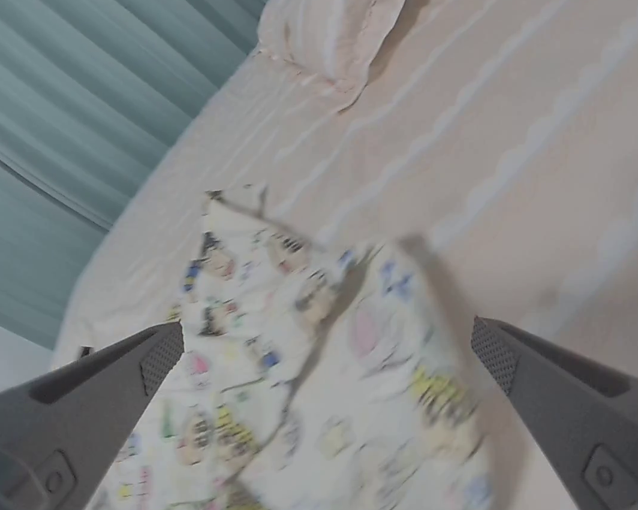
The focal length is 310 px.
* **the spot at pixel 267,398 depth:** 21.3 centimeters
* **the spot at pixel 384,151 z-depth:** 24.7 centimeters
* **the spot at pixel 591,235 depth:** 12.1 centimeters
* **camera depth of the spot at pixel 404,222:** 20.6 centimeters
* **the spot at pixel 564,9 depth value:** 15.1 centimeters
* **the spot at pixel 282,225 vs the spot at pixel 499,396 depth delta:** 16.8 centimeters
